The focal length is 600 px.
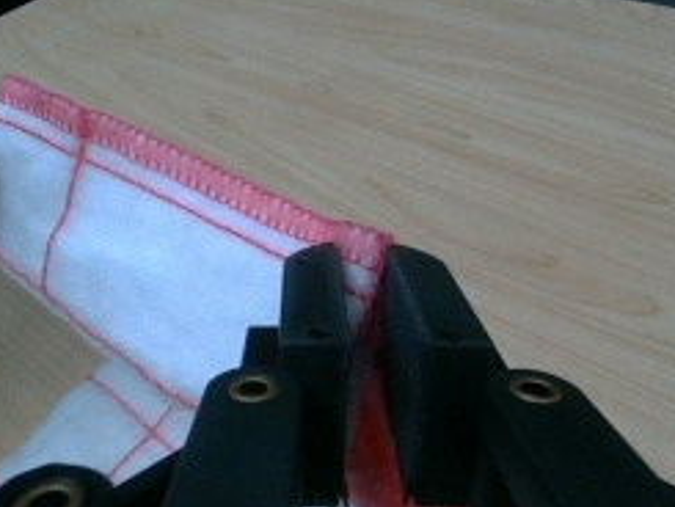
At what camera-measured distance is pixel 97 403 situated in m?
0.209

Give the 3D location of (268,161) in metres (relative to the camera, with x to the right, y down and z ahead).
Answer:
(-0.037, -0.049, 0.321)

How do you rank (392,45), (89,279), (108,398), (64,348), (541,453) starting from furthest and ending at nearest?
1. (392,45)
2. (64,348)
3. (108,398)
4. (89,279)
5. (541,453)

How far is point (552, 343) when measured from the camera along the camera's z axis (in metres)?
0.229

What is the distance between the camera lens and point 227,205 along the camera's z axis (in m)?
0.112

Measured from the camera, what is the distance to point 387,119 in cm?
34.0

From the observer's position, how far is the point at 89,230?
128mm

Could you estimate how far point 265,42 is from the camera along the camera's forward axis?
0.417 metres

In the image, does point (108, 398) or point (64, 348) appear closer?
point (108, 398)

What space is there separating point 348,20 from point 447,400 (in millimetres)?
397

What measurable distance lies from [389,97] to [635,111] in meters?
0.130

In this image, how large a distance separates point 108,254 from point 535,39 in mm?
345

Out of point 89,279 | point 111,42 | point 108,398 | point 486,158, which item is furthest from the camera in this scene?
point 111,42

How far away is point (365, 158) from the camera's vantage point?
1.036 feet

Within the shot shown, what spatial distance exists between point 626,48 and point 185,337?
36.0 centimetres

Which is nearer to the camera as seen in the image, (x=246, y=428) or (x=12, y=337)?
(x=246, y=428)

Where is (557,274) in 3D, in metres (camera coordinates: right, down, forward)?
(0.090, 0.009, 0.253)

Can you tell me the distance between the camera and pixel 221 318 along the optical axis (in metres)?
0.105

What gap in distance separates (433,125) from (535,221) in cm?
8.8

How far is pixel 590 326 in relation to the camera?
233 mm

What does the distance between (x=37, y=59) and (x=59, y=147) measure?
13.96 inches

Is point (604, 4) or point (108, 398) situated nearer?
point (108, 398)

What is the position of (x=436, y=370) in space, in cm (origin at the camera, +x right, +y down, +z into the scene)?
(1.2, 1.4, 7.5)
